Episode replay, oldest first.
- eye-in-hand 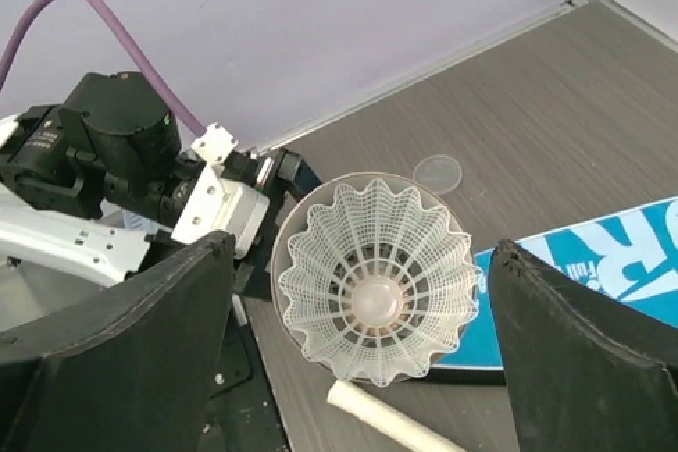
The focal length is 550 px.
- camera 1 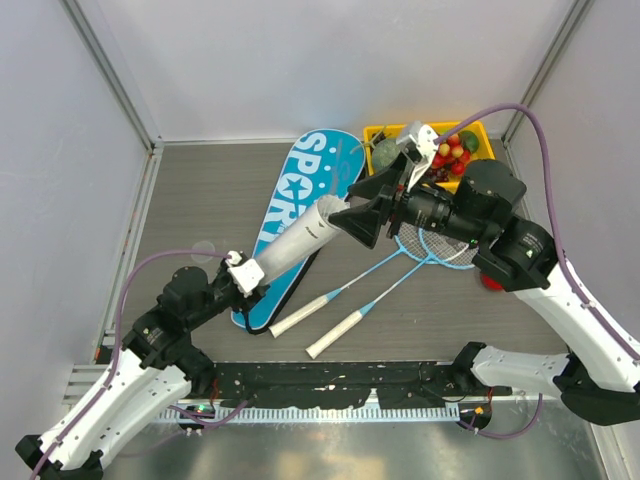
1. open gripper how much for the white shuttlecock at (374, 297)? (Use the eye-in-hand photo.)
Around 6.3 centimeters.
